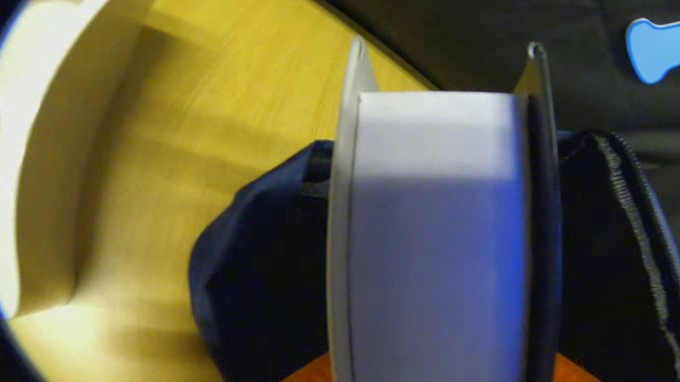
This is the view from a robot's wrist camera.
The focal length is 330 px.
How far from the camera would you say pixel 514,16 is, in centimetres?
About 31 centimetres.
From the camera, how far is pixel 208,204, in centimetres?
About 25 centimetres.
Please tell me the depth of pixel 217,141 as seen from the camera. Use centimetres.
About 27 centimetres.
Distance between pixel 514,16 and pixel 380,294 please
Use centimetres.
About 41 centimetres.
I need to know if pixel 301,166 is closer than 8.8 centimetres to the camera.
Nope.
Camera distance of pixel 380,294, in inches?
About 3 inches.
